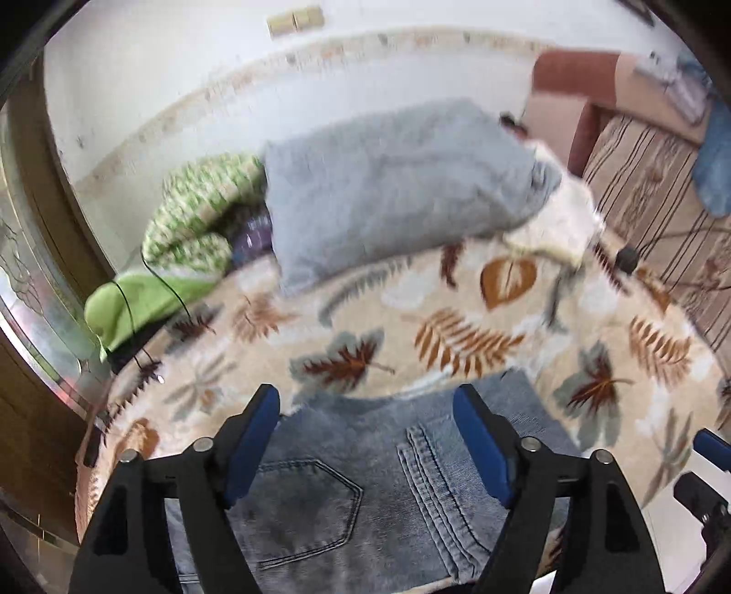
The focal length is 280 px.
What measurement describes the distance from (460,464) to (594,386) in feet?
0.70

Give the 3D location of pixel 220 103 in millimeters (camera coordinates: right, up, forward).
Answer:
(-471, 694, 632)

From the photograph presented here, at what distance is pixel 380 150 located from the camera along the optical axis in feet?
1.76

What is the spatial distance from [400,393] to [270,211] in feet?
1.58

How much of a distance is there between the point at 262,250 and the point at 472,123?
2.036 feet

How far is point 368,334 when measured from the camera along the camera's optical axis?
0.44m

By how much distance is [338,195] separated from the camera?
0.53 metres

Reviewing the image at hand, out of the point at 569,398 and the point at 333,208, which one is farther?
the point at 333,208

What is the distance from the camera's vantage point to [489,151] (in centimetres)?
48.2

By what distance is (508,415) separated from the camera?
0.799 ft

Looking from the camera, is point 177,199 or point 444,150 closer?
point 444,150

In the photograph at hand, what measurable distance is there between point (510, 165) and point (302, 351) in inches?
21.18

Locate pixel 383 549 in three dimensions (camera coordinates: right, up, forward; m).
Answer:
(0.017, -0.218, 0.191)

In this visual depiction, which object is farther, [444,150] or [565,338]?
[444,150]

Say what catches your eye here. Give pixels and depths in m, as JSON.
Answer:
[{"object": "back pocket", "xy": [304, 511], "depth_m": 0.224}]

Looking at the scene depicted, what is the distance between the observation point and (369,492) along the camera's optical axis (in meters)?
0.24

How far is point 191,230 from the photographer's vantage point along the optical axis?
1.834ft

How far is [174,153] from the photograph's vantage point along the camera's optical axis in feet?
2.30
